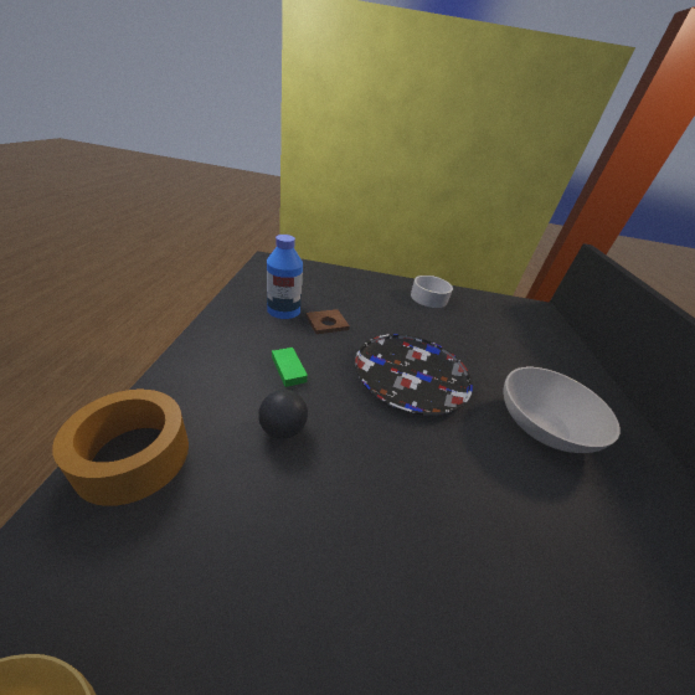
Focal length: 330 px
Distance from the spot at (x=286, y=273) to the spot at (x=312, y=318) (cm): 9.3
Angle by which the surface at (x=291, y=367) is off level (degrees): 0
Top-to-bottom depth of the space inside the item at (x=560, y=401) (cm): 4.5
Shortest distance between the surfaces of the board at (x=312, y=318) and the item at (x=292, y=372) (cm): 6.9
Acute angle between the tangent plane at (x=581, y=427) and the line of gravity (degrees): 53
